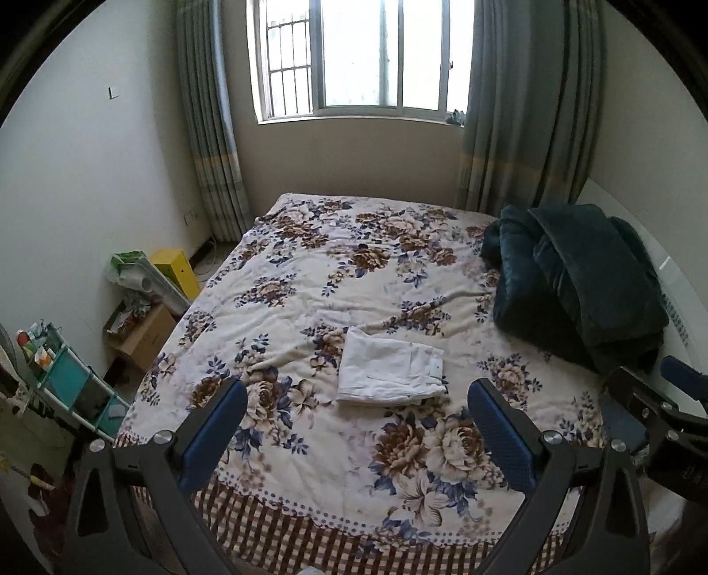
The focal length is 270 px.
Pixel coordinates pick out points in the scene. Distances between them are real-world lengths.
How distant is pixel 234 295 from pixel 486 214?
3.832 ft

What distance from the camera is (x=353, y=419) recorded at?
0.544 meters

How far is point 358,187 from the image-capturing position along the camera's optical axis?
4.665 feet

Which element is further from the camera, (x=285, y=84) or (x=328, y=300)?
(x=285, y=84)

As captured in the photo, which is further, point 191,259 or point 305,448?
point 191,259

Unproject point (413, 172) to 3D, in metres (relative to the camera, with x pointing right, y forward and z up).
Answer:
(0.294, 1.298, 0.668)

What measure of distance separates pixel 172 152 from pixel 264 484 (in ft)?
5.524

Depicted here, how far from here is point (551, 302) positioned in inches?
24.08

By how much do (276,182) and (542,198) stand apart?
4.993 ft

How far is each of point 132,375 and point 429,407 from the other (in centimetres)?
138.9

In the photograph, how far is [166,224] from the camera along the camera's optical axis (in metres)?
1.278

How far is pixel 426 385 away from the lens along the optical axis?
57.2 centimetres

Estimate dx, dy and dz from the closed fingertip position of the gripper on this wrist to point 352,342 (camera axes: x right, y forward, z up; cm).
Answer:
(-1.0, 52.4, -6.9)

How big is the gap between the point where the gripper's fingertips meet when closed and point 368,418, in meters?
0.471

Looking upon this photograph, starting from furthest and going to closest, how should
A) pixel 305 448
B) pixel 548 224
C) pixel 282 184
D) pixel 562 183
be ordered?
pixel 282 184
pixel 562 183
pixel 548 224
pixel 305 448

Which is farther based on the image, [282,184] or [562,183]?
[282,184]

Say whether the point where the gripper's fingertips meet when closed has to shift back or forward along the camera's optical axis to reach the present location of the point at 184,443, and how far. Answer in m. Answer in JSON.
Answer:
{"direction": "back", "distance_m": 0.058}

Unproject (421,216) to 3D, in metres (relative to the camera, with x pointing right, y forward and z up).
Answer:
(0.282, 1.142, 0.367)

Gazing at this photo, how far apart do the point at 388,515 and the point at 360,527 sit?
58mm

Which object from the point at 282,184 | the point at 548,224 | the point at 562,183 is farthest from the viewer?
the point at 282,184

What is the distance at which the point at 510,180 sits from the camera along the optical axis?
1.126m

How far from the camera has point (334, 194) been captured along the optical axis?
1.480m

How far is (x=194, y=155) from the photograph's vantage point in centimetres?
126.6

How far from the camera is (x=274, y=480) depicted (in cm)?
43.6

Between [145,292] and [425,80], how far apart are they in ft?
5.674

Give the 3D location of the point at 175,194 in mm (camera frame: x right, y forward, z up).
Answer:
(-1099, 1280, 631)

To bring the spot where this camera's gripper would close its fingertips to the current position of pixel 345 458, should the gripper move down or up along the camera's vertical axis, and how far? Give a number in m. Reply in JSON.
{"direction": "down", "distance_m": 0.286}
